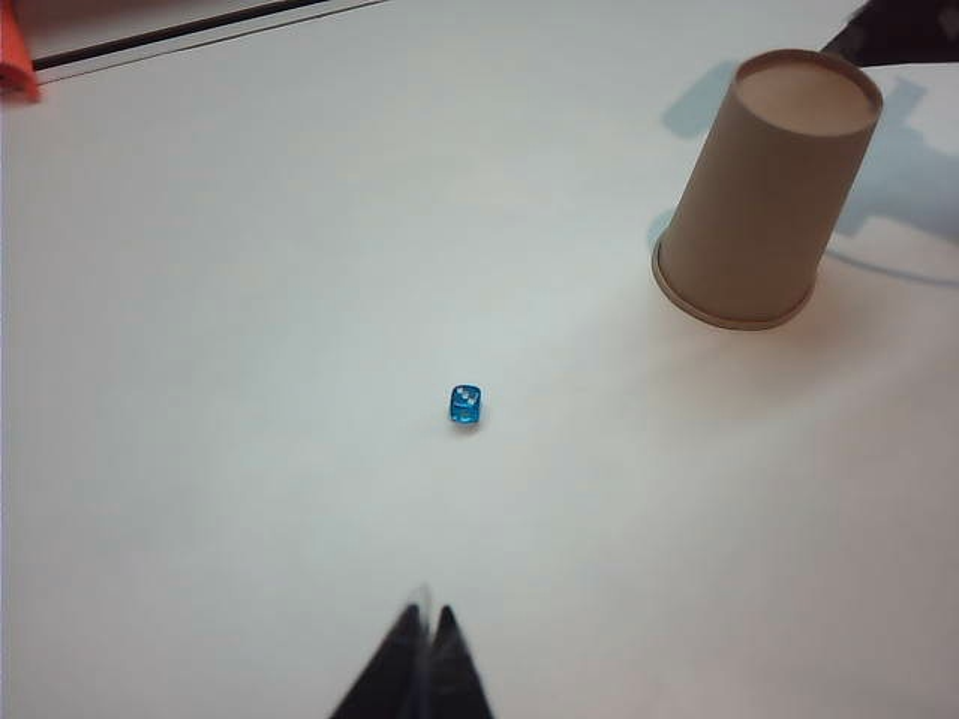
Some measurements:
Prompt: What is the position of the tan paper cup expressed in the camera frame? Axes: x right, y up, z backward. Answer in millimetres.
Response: (99, 43, -274)

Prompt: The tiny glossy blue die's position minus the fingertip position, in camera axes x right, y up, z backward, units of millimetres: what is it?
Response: (-1, 22, -167)

